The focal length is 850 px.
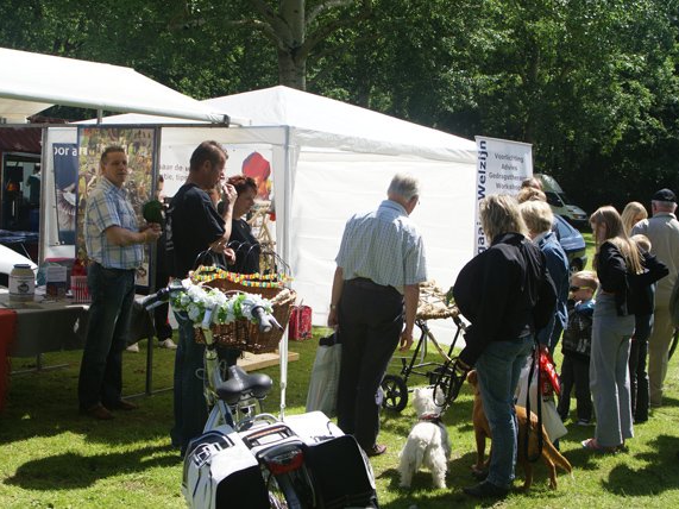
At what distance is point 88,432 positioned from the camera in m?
5.66

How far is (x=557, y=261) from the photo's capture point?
5.63 meters

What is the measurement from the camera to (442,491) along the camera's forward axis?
4.89 meters

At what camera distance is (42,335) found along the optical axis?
5697mm

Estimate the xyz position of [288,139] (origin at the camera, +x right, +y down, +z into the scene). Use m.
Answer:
(-0.41, -0.93, 6.83)

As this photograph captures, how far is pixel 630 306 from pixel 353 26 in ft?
45.4

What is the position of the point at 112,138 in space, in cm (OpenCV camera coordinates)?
(-181, -93, 675)

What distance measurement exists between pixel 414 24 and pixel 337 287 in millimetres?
12041

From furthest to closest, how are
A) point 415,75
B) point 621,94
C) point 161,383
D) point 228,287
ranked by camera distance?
point 621,94
point 415,75
point 161,383
point 228,287

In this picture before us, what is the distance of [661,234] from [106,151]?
459 centimetres

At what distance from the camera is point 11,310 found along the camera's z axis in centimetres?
554

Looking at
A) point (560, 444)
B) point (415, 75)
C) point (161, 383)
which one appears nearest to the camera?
point (560, 444)

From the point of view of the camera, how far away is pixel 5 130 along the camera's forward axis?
55.1 ft

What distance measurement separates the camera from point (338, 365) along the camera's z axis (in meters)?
5.28

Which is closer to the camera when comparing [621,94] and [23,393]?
[23,393]

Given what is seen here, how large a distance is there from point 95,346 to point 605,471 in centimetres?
344

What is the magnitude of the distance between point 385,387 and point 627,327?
77.8 inches

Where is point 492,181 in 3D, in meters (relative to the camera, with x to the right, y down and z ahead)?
(1.38, -0.66, 7.60)

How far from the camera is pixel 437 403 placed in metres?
6.03

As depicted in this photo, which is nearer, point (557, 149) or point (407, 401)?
point (407, 401)

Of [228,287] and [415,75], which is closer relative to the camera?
[228,287]

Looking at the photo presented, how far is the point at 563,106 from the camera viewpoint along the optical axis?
28897mm

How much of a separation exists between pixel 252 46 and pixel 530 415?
15.2m
